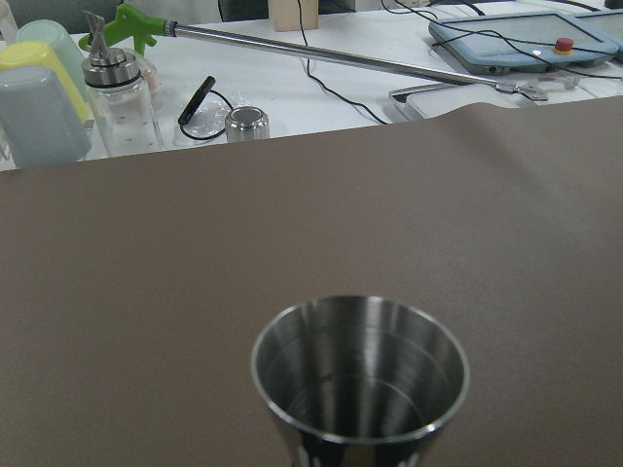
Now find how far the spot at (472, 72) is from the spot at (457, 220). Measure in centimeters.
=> 55.5 centimeters.
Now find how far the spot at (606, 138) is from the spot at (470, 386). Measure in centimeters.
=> 33.9 centimeters.
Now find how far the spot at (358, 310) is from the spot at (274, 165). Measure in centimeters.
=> 25.2 centimeters.
